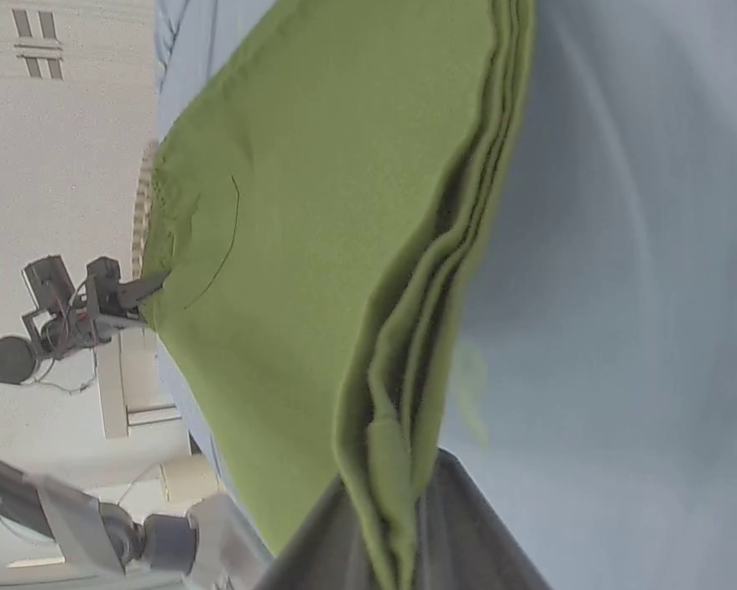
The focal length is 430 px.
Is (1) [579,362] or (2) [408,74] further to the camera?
(2) [408,74]

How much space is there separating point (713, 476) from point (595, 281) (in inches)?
2.34

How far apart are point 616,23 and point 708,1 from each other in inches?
1.05

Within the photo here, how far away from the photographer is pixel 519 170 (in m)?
0.129

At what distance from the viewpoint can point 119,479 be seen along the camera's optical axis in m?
3.295

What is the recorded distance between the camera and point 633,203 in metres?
0.099

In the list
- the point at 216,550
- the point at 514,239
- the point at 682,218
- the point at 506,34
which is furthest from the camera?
the point at 216,550

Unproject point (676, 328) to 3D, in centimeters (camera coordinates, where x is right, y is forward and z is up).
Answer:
(7.5, 9.2, -1.0)

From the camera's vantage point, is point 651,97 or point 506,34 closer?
point 651,97

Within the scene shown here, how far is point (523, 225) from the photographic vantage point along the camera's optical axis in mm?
131

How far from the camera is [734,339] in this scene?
8.0 centimetres

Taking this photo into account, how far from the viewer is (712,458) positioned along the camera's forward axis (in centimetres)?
8.5

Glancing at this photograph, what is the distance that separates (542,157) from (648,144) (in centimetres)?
3.4

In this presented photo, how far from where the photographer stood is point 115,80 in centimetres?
206.8

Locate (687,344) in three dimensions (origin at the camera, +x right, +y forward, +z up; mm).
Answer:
(76, 90, -14)

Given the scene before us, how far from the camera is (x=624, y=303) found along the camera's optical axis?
4.10 inches

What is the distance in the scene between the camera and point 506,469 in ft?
0.473

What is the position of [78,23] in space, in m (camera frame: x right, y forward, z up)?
(-1.322, 1.492, 1.161)

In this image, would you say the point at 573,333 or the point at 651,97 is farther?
the point at 573,333

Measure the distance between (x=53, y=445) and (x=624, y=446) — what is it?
13.389 ft

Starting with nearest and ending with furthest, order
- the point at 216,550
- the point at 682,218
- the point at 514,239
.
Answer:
the point at 682,218 → the point at 514,239 → the point at 216,550

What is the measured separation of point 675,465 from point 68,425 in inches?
157.56

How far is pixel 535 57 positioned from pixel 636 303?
3.11 inches
